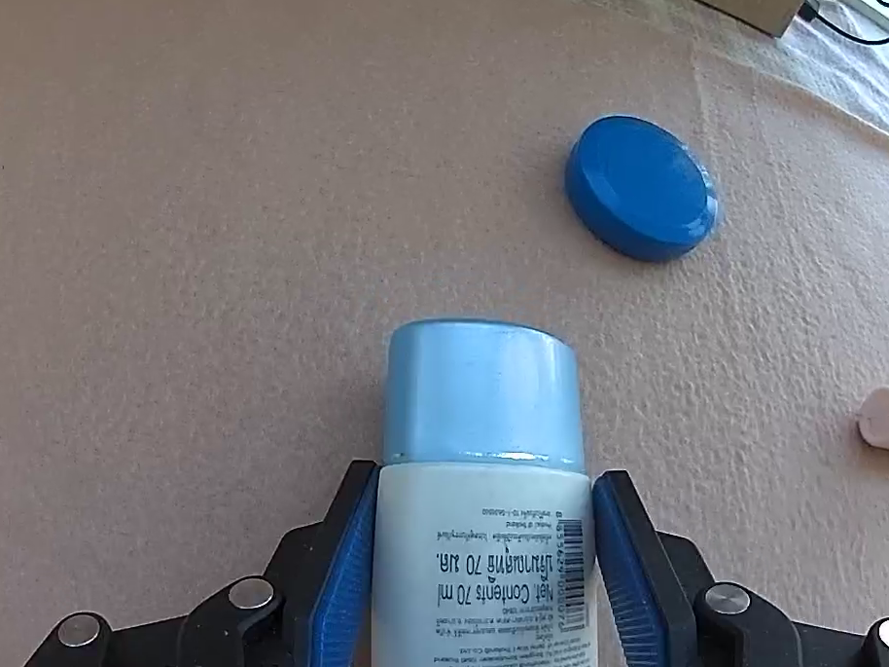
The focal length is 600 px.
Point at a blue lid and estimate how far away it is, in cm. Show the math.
Position in the image: (473, 390)
Edges: (386, 390), (578, 398)
Size in pixels = √((578 − 386)² + (398 − 390)²) = 192 px
Physical size ≈ 3.9 cm
Depth = focal length × physical size ÷ size in pixels = 600 × 3.9 ÷ 192 = 12.2 cm
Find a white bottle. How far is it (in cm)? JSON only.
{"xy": [483, 540], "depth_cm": 10.0}
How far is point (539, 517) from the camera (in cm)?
10.5
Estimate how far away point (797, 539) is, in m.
0.151
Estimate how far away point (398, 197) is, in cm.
16.1
